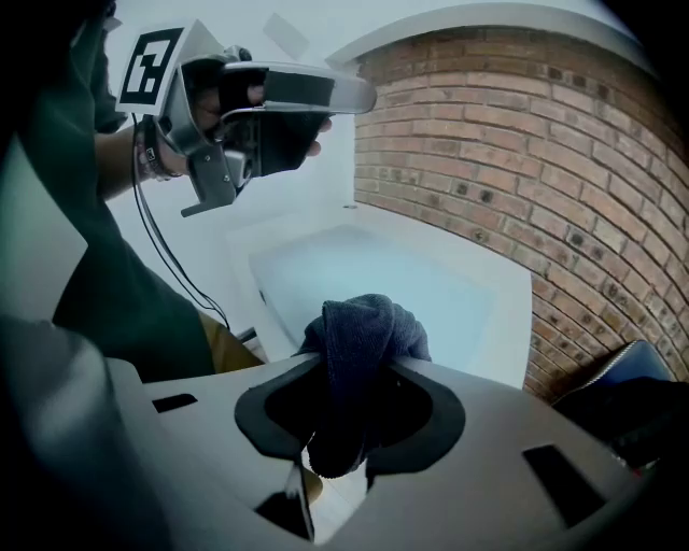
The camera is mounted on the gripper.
The range from the camera to the plain white wall at (296, 206) is 26in.
Between the point at (483, 310) and the point at (233, 166), the one more in the foreground is the point at (233, 166).
distance from the point at (409, 219) to the plain white wall at (296, 206) is roughly 19in
Straight-line distance, the point at (453, 201) to the point at (483, 310): 15in.
The distance of the point at (339, 264) from the point at (286, 340) is about 8in.
The point at (266, 221) lies at a distance from the point at (233, 166) of about 23in.
